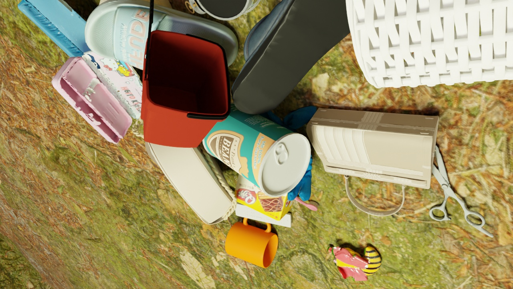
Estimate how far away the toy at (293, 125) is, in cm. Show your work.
Endpoints: (292, 111), (304, 201)
True span ≈ 15.4 cm
Span in the image = √((304 − 292)² + (201 − 111)²) = 91 px
Focal length ≈ 370 px
Distance from the camera = focal length × true span ÷ span in the image = 370 × 15.4 ÷ 91 = 62.6 cm
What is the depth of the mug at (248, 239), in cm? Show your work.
Endpoints: (228, 232), (276, 251)
True span ≈ 11.7 cm
Span in the image = √((276 − 228)² + (251 − 232)²) = 52 px
Distance from the camera = focal length × true span ÷ span in the image = 370 × 11.7 ÷ 52 = 83.2 cm
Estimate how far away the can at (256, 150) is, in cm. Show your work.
Endpoints: (215, 124), (300, 184)
True span ≈ 16.1 cm
Span in the image = √((300 − 215)² + (184 − 124)²) = 104 px
Distance from the camera = focal length × true span ÷ span in the image = 370 × 16.1 ÷ 104 = 57.3 cm
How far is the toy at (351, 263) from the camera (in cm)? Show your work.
Endpoints: (333, 261), (381, 261)
True span ≈ 9.4 cm
Span in the image = 381 − 333 = 48 px
Distance from the camera = focal length × true span ÷ span in the image = 370 × 9.4 ÷ 48 = 72.5 cm
